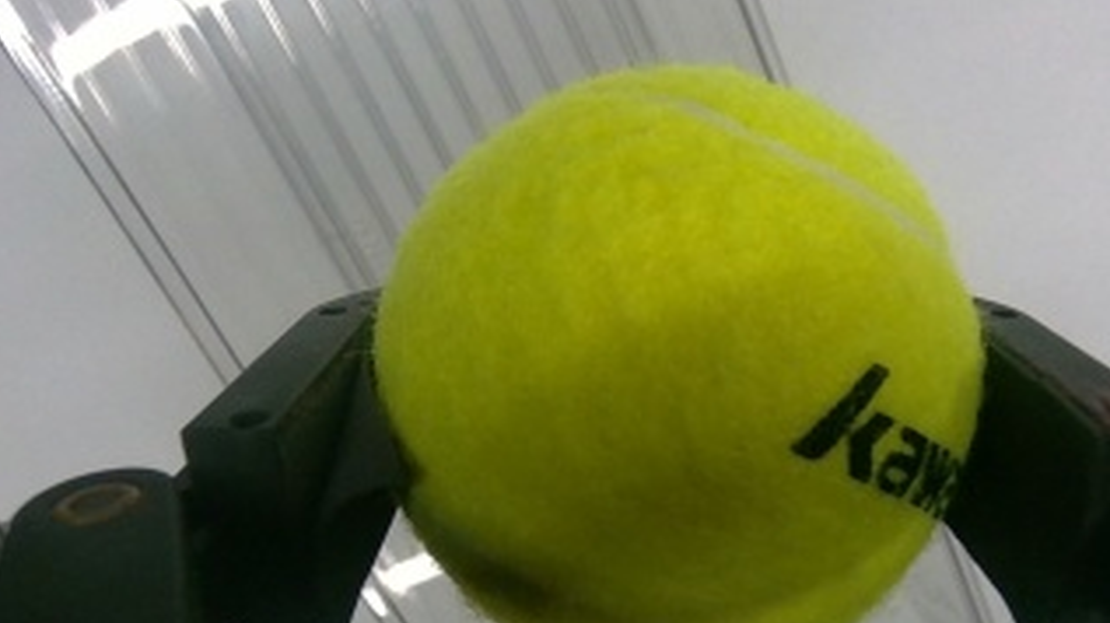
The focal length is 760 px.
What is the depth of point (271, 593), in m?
0.072
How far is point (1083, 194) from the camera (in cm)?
20.0
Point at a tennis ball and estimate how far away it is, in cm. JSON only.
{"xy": [681, 344], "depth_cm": 5.4}
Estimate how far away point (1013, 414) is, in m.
0.081
